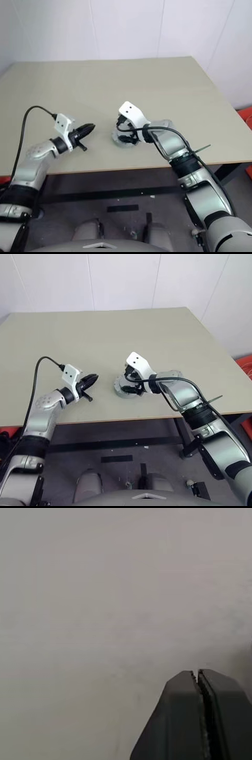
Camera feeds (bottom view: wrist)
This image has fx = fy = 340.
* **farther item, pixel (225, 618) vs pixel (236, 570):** pixel (236, 570)
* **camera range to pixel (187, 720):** 2.6 inches
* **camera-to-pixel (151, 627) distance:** 9.1 inches
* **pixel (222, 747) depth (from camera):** 2.4 inches
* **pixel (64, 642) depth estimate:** 8.9 inches
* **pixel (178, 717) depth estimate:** 2.6 inches
